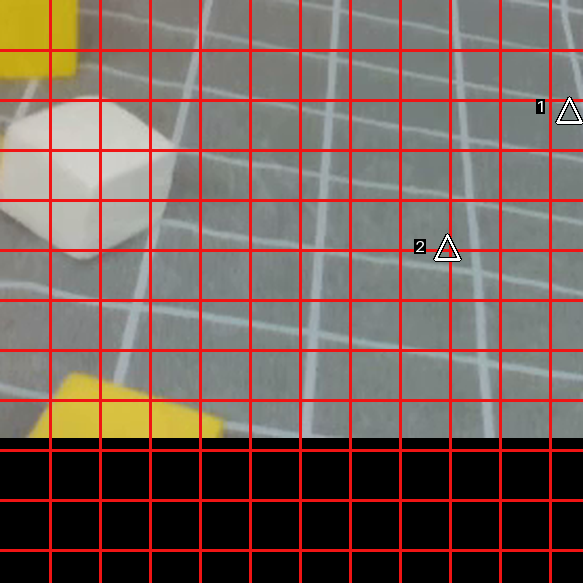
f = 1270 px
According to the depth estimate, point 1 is 473 millimeters from the camera.
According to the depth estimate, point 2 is 391 millimeters from the camera.
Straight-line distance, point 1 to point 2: 110 millimeters.
